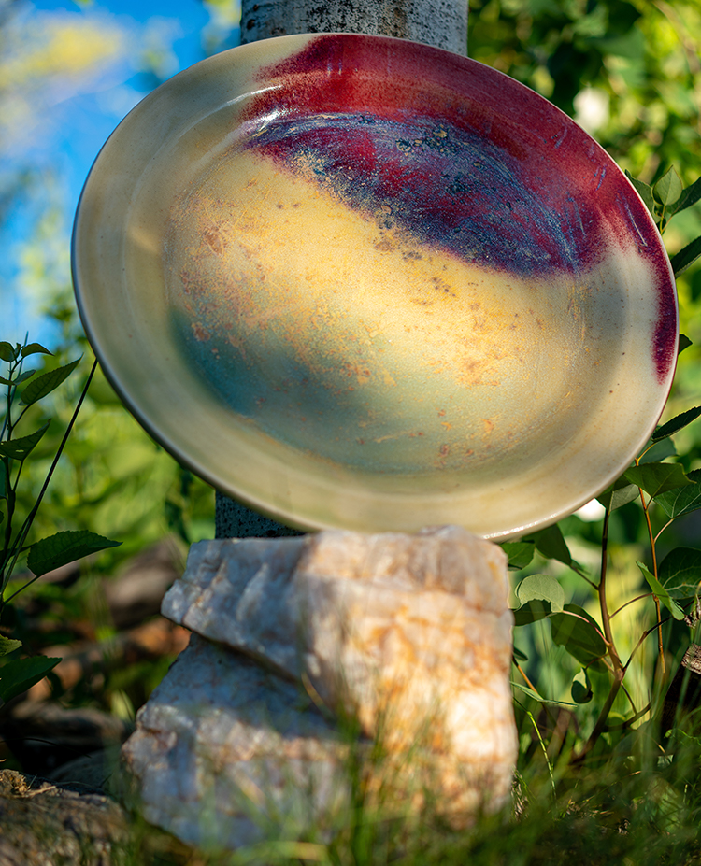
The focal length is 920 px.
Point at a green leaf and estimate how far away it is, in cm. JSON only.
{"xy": [64, 549], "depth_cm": 58.7}
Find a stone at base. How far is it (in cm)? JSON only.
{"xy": [335, 659], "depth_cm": 44.9}
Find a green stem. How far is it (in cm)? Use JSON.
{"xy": [610, 648], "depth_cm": 62.1}
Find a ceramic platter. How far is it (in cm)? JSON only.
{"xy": [377, 287], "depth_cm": 58.7}
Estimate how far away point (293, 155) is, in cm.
60.5
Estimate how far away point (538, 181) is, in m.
0.624
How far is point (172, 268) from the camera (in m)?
0.551
